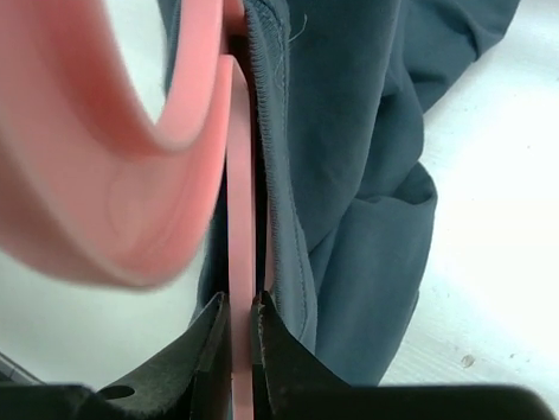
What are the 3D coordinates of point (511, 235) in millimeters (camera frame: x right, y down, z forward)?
(150, 17, 308)

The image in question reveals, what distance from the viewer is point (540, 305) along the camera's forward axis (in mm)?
293

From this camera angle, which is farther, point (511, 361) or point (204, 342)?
point (511, 361)

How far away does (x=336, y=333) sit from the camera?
11.12 inches

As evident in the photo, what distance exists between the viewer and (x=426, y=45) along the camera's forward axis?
1.030ft

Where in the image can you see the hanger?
(241, 191)

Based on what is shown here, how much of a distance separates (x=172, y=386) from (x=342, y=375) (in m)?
0.23

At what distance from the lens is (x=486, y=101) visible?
33.5 cm

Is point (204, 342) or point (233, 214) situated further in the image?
point (233, 214)

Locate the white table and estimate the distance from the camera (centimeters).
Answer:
(541, 191), 31.2 centimeters

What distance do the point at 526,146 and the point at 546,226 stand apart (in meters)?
0.06

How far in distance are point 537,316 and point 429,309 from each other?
6.4 cm

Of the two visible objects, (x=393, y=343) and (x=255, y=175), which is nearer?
(x=255, y=175)

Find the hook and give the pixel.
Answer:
[56,132]

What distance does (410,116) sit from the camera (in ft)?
0.97

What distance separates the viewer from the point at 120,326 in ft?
1.14

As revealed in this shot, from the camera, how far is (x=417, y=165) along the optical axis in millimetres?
313

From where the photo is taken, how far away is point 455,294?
30.5cm

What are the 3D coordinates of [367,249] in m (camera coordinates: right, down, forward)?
(0.053, 0.024, 0.287)

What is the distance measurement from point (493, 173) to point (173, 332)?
0.25 meters
